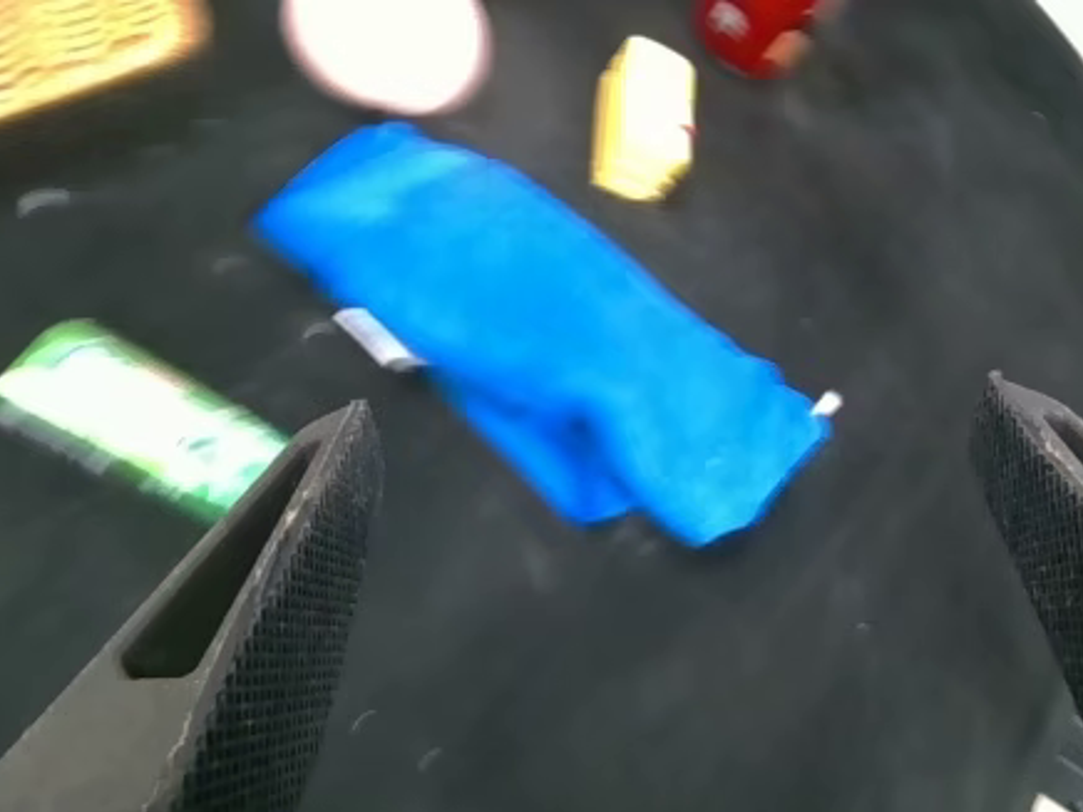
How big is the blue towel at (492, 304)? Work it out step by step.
True span: about 20.0 cm
Opposite edges: (311, 164), (761, 513)
Span in pixels = sqrt((761 - 311)^2 + (513 - 164)^2) = 569 px
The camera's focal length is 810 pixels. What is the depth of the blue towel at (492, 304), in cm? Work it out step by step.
Distance = focal length * true span / span in pixels = 810 * 20.0 / 569 = 28.5 cm
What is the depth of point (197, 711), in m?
0.070
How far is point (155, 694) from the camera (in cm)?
7.2
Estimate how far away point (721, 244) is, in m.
0.391
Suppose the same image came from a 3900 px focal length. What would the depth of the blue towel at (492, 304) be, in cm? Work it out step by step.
Distance = focal length * true span / span in pixels = 3900 * 20.0 / 569 = 137.1 cm
